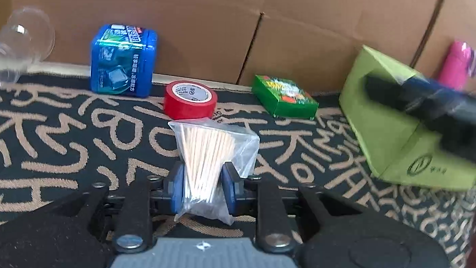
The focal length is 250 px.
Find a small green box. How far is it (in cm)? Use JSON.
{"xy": [285, 96], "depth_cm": 27.1}
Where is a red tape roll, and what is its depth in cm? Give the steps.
Position in the image: (189, 100)
Edges: (163, 100), (217, 98)
Span in pixels = √((217 − 163)² + (100 − 98)²) = 54 px
Real span ≈ 4.9 cm
Depth = focal length × real span ÷ span in pixels = 250 × 4.9 ÷ 54 = 22.7 cm
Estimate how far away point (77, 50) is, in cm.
25.0
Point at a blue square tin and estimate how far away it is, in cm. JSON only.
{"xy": [124, 60], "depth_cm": 21.1}
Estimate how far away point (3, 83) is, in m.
0.181
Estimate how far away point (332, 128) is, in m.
0.282
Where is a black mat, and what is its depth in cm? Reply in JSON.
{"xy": [37, 148], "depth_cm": 15.2}
